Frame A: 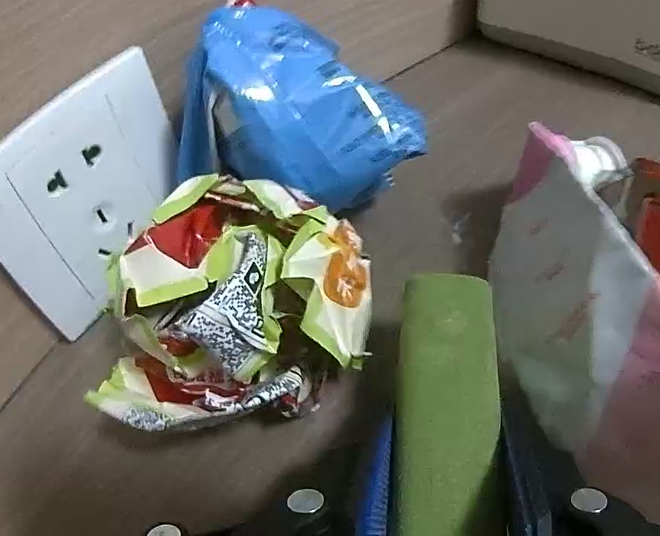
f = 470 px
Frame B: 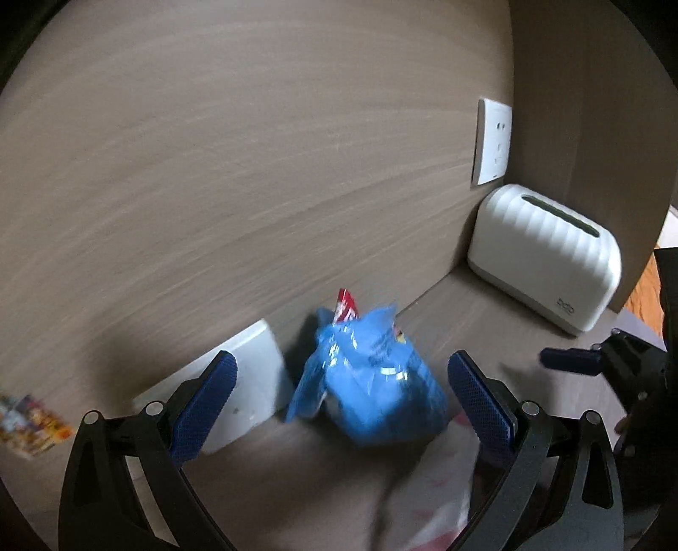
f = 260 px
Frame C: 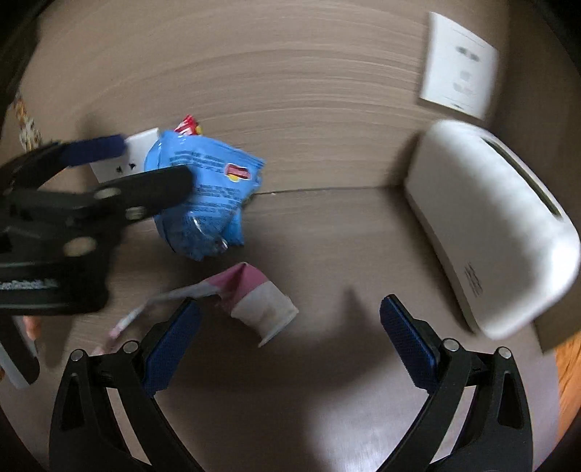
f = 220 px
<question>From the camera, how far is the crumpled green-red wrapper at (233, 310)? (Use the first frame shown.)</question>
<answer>About 108 millimetres.</answer>
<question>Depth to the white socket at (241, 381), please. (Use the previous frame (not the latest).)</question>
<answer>The depth is 120 millimetres.</answer>
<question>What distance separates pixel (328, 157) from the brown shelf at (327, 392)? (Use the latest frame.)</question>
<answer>Best guess: 172 millimetres.</answer>
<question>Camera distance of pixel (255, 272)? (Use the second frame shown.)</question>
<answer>Somewhere near 105 millimetres.</answer>
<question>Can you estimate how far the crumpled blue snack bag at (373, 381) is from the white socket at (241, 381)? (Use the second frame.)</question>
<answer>approx 66 millimetres</answer>
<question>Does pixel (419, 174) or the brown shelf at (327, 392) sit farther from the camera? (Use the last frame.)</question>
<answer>Pixel (419, 174) is further.</answer>
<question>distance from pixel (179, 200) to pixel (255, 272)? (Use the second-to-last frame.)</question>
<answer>My estimate is 45 millimetres.</answer>
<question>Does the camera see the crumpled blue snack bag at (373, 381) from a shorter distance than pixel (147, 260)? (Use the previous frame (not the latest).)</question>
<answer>no</answer>
